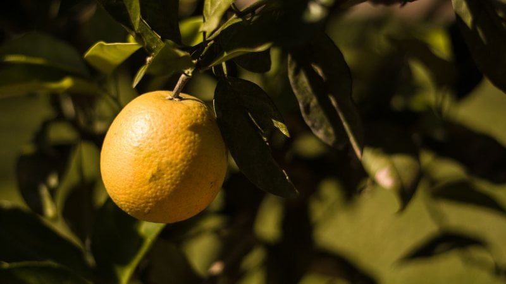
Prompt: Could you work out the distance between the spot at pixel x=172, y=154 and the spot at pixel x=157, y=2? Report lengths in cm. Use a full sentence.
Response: From the spot at pixel x=172, y=154 to the spot at pixel x=157, y=2 it is 9.2cm.

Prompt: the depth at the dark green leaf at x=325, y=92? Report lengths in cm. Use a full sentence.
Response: In camera coordinates, the dark green leaf at x=325, y=92 has a depth of 59.5cm.

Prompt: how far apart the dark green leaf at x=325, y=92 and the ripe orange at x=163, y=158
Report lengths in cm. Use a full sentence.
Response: Measured point to point, the dark green leaf at x=325, y=92 and the ripe orange at x=163, y=158 are 10.6cm apart.

